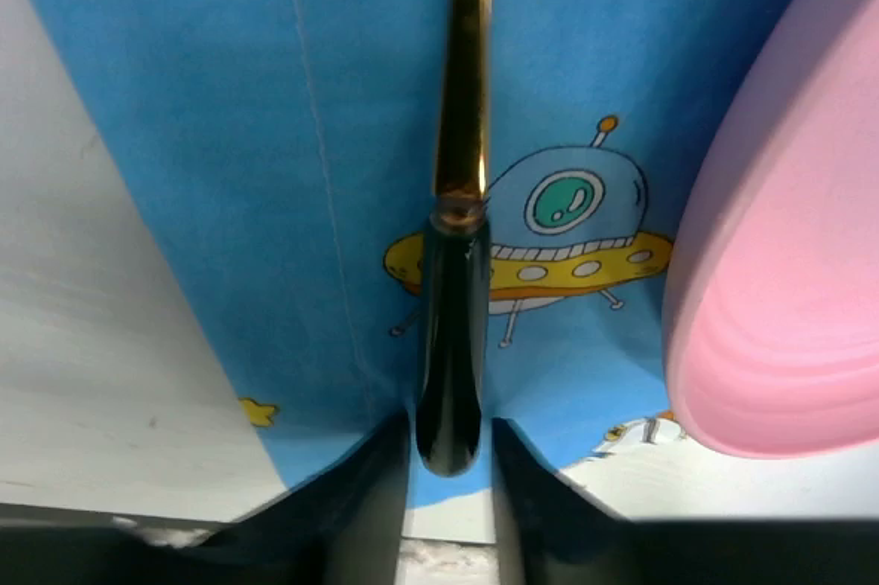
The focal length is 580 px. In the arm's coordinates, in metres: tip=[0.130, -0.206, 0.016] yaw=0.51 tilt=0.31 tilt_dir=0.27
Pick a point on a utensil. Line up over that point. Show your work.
Utensil: at (452, 335)
Where the gripper would land: (449, 425)
Offset right in the picture ≈ 0.001 m
Offset up in the picture ≈ 0.044 m
Picture right, in the arm's axes = (cos(yaw), sin(yaw)) = (cos(0.51), sin(0.51)) = (0.873, 0.488)
Picture up, in the arm's axes = (-sin(yaw), cos(yaw)) = (-0.488, 0.873)
Move = offset right · picture right + offset up · picture up = 0.001 · (0.873, 0.488) + 0.044 · (-0.488, 0.873) = (-0.021, 0.039) m
Goal = tip + move = (0.130, -0.206) + (-0.021, 0.039) = (0.109, -0.167) m
Distance to move = √((-0.021)² + 0.039²) = 0.044 m
Lined up to begin with (within 0.02 m)? 0.044 ≥ 0.02, so no
